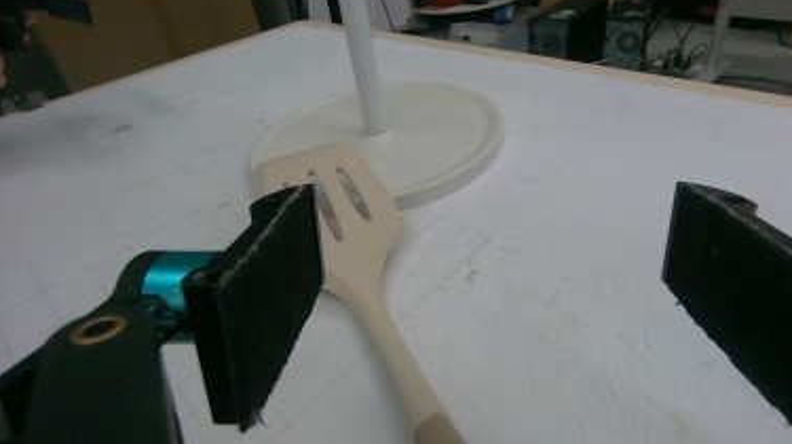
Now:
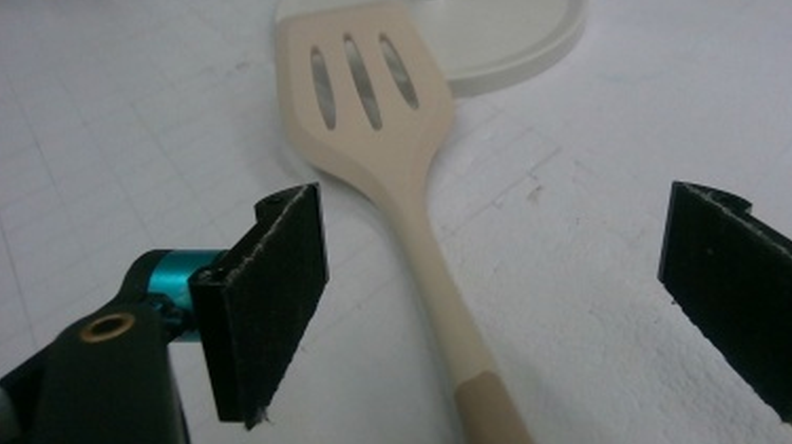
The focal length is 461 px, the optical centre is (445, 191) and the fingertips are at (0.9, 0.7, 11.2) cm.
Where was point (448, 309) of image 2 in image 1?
[405, 373]
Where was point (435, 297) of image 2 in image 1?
[394, 365]
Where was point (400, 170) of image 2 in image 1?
[360, 270]
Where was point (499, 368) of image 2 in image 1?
[448, 411]
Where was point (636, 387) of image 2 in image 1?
[557, 412]
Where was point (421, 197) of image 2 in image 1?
[379, 289]
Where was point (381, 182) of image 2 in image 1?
[346, 282]
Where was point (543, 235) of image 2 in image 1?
[479, 307]
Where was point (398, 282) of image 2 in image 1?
[364, 360]
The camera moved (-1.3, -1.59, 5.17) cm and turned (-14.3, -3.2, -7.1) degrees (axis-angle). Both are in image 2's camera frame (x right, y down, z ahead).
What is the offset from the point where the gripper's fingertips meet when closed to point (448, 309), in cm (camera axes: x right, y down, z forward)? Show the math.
Match in image 1: (405, 373)
Lens distortion: small
Corrected for the turn = (405, 373) rotated by (14.3, 3.2, 7.1) degrees = (419, 245)
Shift in y = 245 - 309 = -64 px
Pixels from centre = 245 - 191 = 54 px
Depth = (focal length × move down - pixels from centre × move ahead) / shift = (461 × (-1.59) - 54 × 5.17) / (-64) = (-732.99 - 279.18) / (-64) = -1012.17 / (-64) = 15.8 cm
Right of the camera = (x - centre x) × depth / focal length = (448 - 445) × 15.8 / 461 = 0.1 cm
Down from the camera = (y - centre y) × depth / focal length = (309 - 191) × 15.8 / 461 = 4.0 cm
Offset = (right, down, depth) - fingertips = (0.1, 4.0, 15.8) - (0.9, 0.7, 11.2) = (-0.8, 3.3, 4.6) cm
If I closed now, would that point be between the fingertips? no
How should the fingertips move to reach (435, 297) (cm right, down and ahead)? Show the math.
Match in image 1: (394, 365)
Lens distortion: small
Corrected for the turn = (394, 365) rotated by (14.3, 3.2, 7.1) degrees = (409, 237)
Shift in y = 237 - 297 = -60 px
Pixels from centre = 237 - 191 = 46 px
Depth = (focal length × move down - pixels from centre × move ahead) / shift = (461 × (-1.59) - 46 × 5.17) / (-60) = (-732.99 - 237.82) / (-60) = -970.81 / (-60) = 16.2 cm
Right of the camera = (x - centre x) × depth / focal length = (435 - 445) × 16.2 / 461 = -0.4 cm
Down from the camera = (y - centre y) × depth / focal length = (297 - 191) × 16.2 / 461 = 3.7 cm
Offset = (right, down, depth) - fingertips = (-0.4, 3.7, 16.2) - (0.9, 0.7, 11.2) = (-1.3, 3.0, 5.0) cm
If I closed now, would that point be between the fingertips? no
